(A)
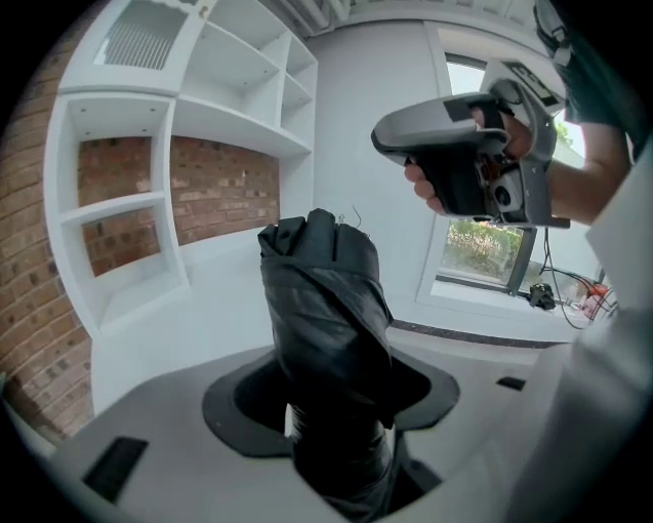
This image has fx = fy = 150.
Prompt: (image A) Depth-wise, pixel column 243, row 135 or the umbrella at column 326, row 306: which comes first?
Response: umbrella at column 326, row 306

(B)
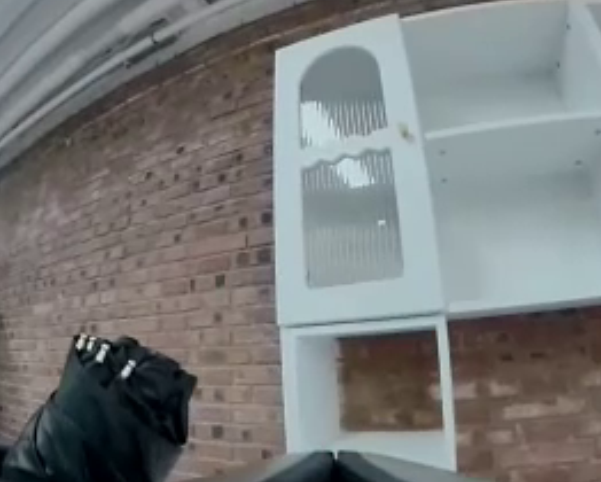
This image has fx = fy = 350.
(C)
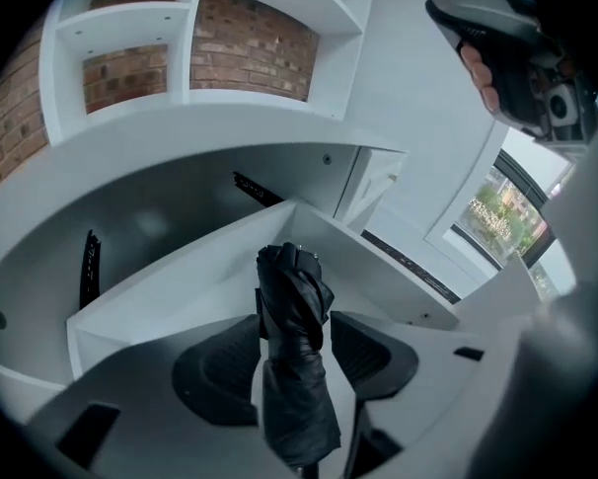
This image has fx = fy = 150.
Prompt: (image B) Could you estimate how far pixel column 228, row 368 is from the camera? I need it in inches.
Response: 38.0

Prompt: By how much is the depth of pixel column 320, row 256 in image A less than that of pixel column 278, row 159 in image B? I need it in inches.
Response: 23.9

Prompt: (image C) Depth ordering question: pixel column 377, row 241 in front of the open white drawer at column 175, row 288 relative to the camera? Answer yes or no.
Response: no

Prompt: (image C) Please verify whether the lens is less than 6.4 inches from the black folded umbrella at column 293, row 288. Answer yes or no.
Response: yes

